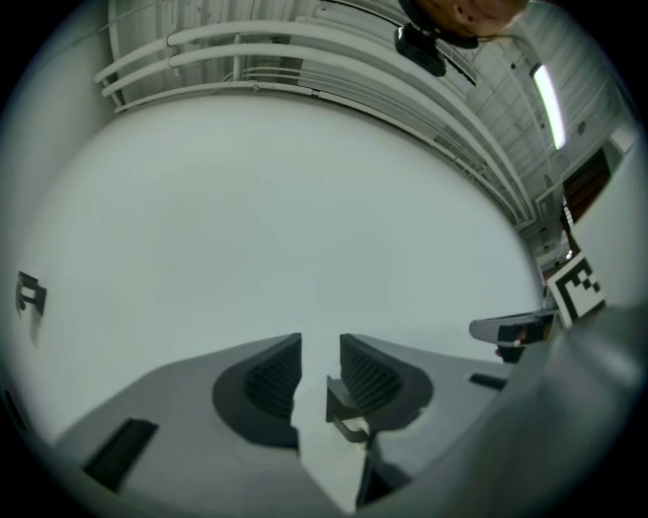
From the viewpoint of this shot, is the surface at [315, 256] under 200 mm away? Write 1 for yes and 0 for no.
0
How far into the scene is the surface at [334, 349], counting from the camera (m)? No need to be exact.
Approximately 0.26 m
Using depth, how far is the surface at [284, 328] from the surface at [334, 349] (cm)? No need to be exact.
Approximately 10 cm
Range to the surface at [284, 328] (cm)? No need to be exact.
Approximately 25 cm
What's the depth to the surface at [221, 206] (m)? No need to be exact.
Approximately 0.31 m
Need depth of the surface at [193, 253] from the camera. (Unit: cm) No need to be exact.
Approximately 25 cm
